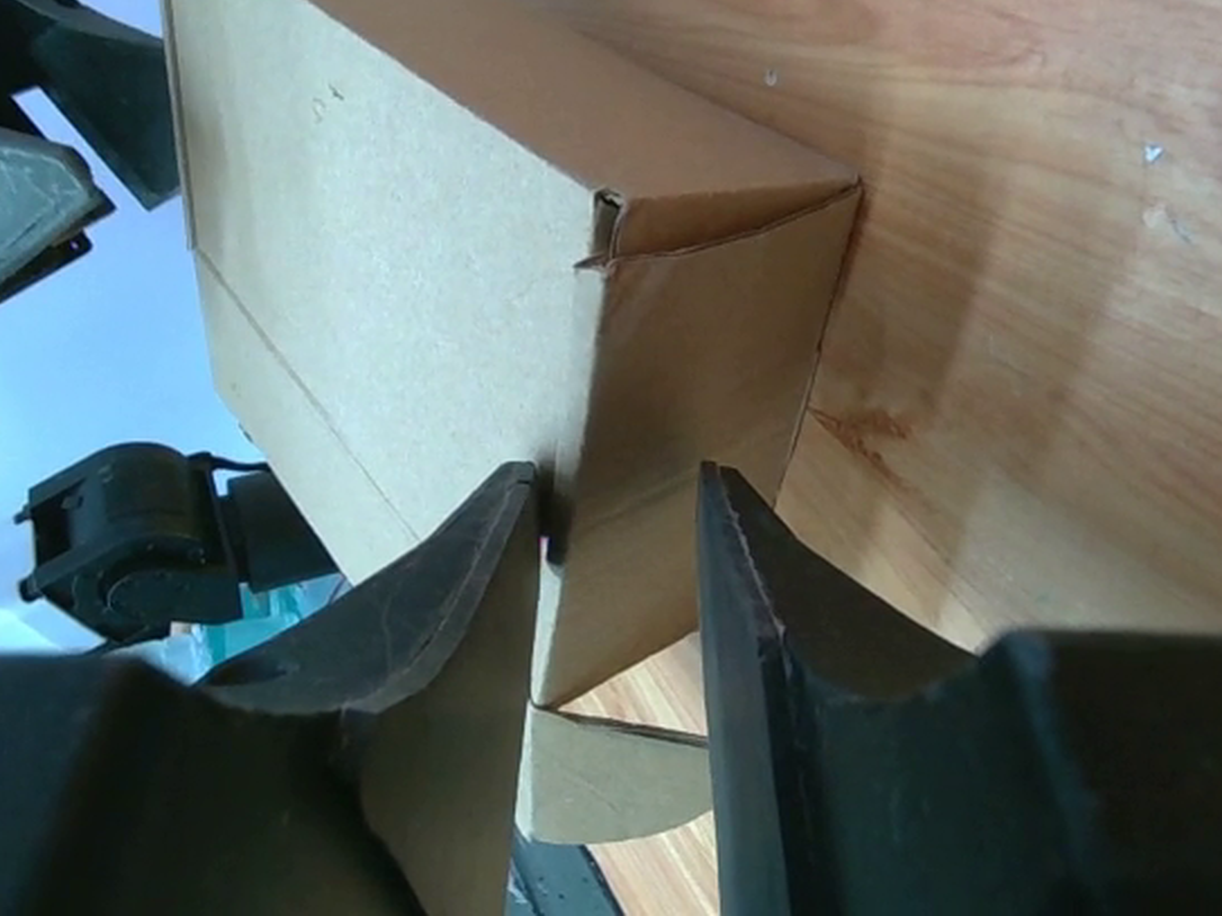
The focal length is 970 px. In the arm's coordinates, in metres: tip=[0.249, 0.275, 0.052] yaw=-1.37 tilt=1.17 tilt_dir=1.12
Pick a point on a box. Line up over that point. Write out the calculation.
Box: at (518, 250)
Going straight down, the gripper lands at: (788, 443)
Gap right in the picture ≈ 0.000 m
Gap up in the picture ≈ 0.037 m
Picture right, in the arm's axes = (cos(yaw), sin(yaw)) = (cos(-1.37), sin(-1.37)) = (0.199, -0.980)
Picture up, in the arm's axes = (-sin(yaw), cos(yaw)) = (0.980, 0.199)
Move = gap right × picture right + gap up × picture up = 0.000 × (0.199, -0.980) + 0.037 × (0.980, 0.199) = (0.036, 0.007) m
Target = tip + move = (0.249, 0.275) + (0.036, 0.007) = (0.285, 0.282) m
Length of the move = √(0.036² + 0.007²) = 0.037 m
Lined up to begin with (within 0.02 m)? 0.037 ≥ 0.02, so no
